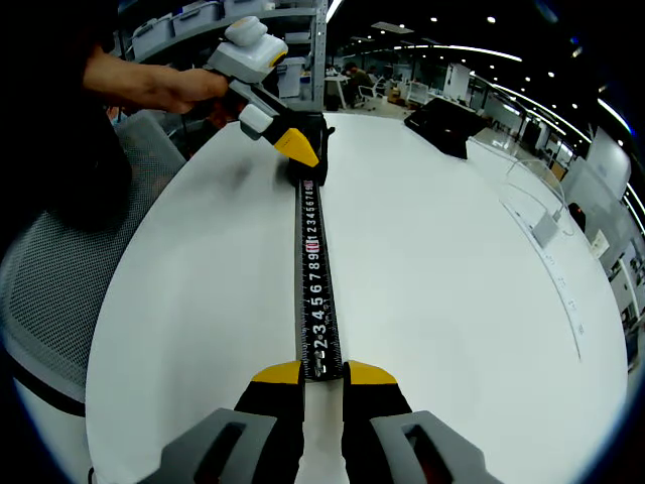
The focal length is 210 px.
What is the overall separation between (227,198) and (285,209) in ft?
0.269

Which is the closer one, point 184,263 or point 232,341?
point 232,341

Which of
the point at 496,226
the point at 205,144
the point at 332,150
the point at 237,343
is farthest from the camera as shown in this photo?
the point at 205,144

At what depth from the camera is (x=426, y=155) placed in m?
0.356

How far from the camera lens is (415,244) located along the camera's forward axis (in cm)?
19.8

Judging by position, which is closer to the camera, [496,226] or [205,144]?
[496,226]

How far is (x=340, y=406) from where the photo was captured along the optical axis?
10.8 cm

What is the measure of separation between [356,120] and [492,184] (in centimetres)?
37.5

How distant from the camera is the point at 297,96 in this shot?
990 mm

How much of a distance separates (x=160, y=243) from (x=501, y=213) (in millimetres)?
480

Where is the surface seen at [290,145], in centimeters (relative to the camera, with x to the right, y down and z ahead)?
(-3.6, -11.6, 20.1)

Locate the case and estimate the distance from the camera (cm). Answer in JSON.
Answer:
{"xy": [317, 165], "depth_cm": 23.0}

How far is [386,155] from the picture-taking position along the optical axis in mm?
330

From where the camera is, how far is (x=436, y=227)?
0.217 m

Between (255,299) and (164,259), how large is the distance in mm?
115

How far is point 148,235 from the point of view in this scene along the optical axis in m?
0.194

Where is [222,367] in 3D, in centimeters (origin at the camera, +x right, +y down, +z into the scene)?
(-7.0, 7.6, 11.9)

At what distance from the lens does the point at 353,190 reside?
0.251 meters

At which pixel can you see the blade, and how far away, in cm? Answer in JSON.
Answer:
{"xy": [314, 277], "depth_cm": 15.4}
